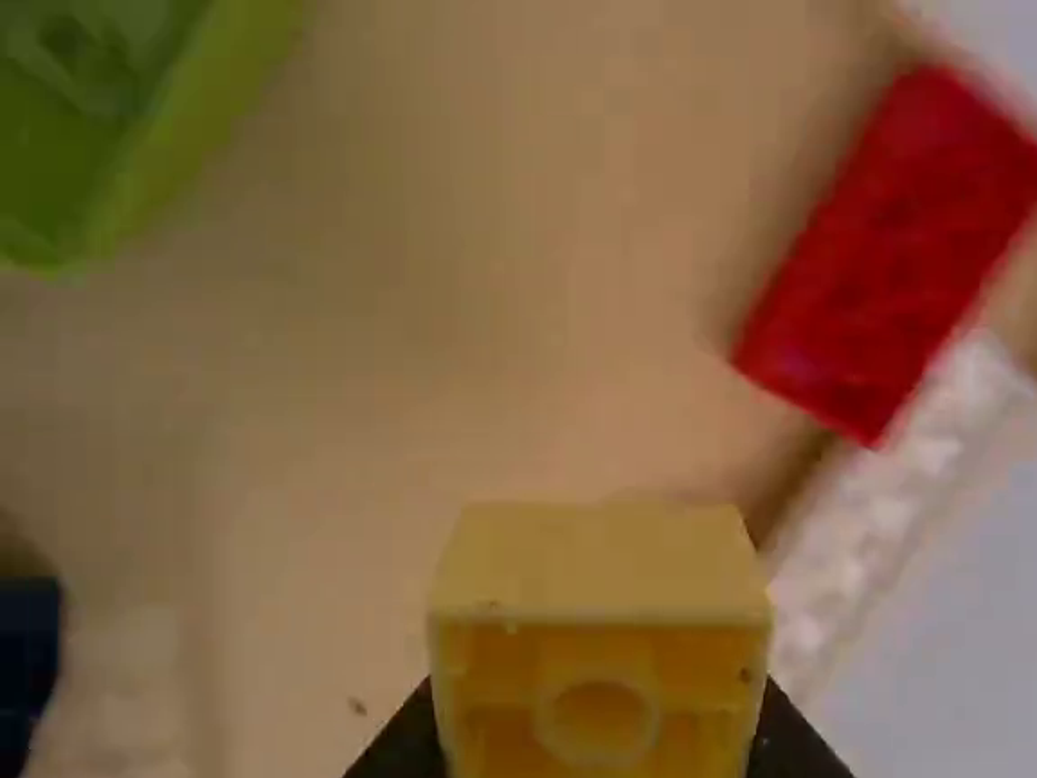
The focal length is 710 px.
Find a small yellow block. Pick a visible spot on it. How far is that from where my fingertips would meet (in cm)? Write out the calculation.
Where the fingertips would meet: pixel (595, 694), depth ≈ 9.5 cm
Small yellow block: pixel (598, 634), depth ≈ 6.3 cm
Ahead = object depth - fingertip depth = 6.3 - 9.5 = -3.2 cm
Right of the fingertips ≈ 0.0 cm
Down from the fingertips ≈ -1.7 cm
Straight-line distance = √(ahead² + right² + down²) = √((-3.2)² + 0.0² + (-1.7)²) = 3.6 cm
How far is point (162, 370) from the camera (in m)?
0.13
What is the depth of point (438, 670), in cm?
6.5
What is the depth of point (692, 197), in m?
0.13
